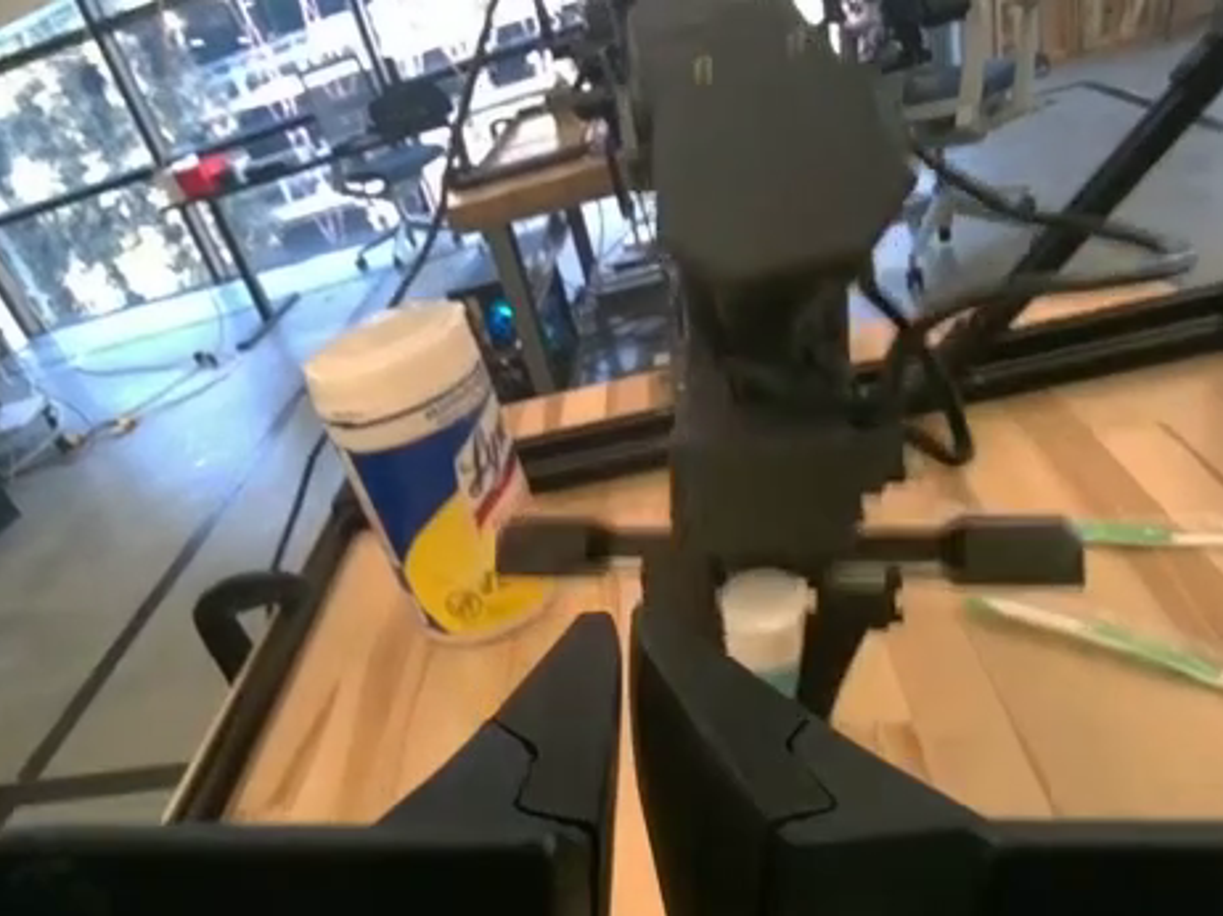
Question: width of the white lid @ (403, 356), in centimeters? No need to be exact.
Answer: 10 centimeters.

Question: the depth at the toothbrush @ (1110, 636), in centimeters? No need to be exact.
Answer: 43 centimeters.

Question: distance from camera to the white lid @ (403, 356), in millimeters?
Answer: 491 millimeters.

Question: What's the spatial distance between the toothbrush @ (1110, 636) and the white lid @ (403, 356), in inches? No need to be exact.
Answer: 16 inches.

